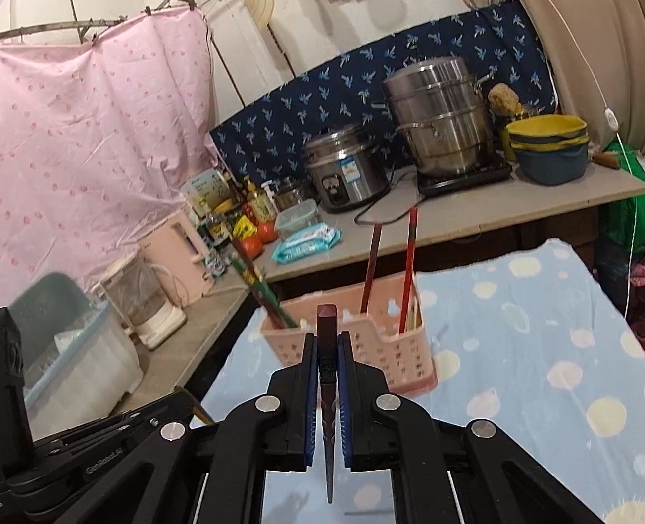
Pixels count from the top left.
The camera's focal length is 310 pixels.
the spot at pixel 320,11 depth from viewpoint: 96.9 centimeters
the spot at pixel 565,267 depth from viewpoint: 40.5 centimeters
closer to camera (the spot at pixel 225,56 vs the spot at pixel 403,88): the spot at pixel 403,88
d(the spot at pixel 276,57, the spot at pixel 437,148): 87.1 centimeters
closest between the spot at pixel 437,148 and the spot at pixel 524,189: the spot at pixel 524,189
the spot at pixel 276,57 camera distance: 112.3 centimeters
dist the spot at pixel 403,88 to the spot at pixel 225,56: 95.9 centimeters
